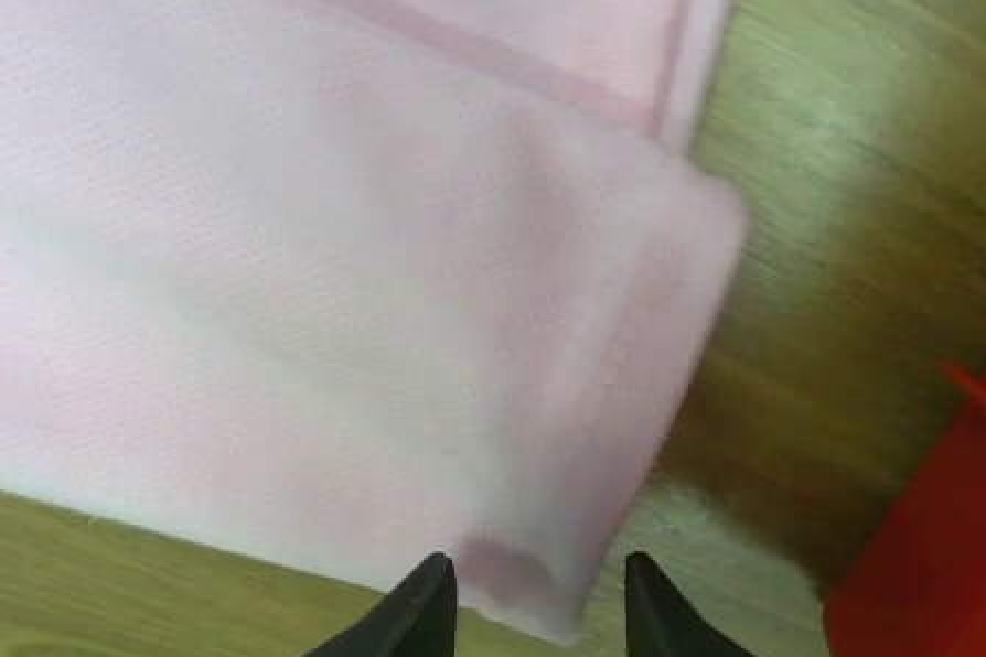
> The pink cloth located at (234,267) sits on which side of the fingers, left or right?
left
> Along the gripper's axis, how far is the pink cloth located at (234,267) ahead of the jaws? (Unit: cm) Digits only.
3.6
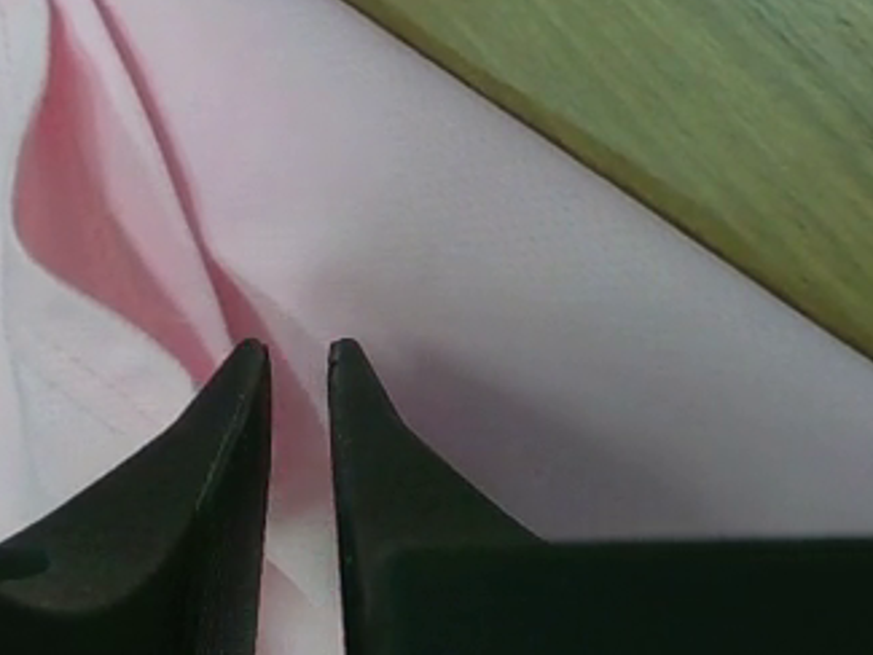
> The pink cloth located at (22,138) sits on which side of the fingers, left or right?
left
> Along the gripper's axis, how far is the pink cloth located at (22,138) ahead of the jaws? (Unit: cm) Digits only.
4.5
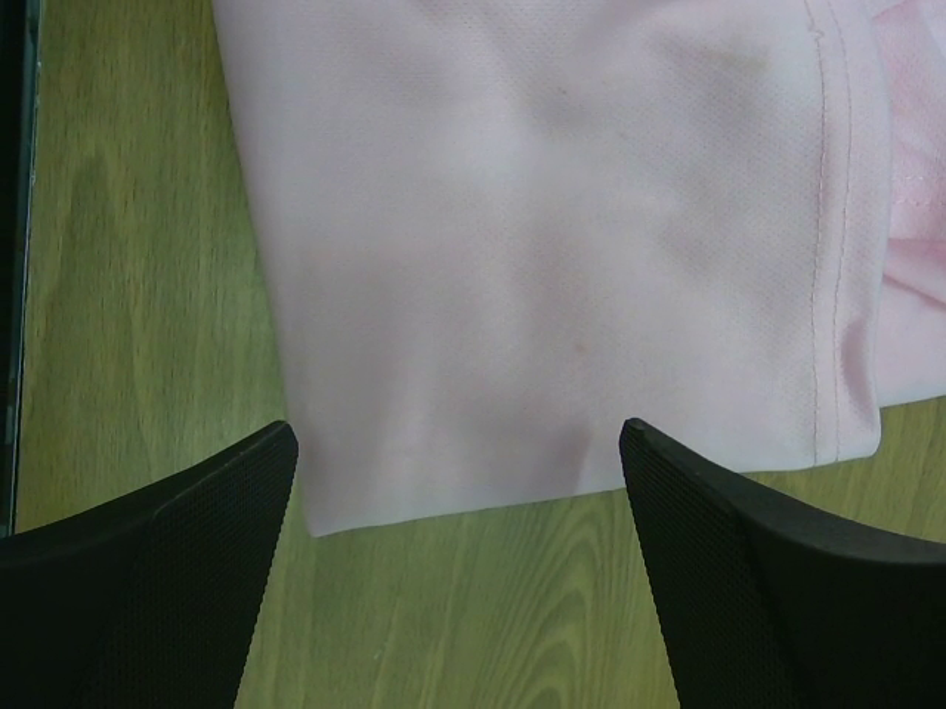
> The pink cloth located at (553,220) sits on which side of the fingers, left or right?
right
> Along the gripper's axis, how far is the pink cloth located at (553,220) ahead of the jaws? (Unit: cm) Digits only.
6.7
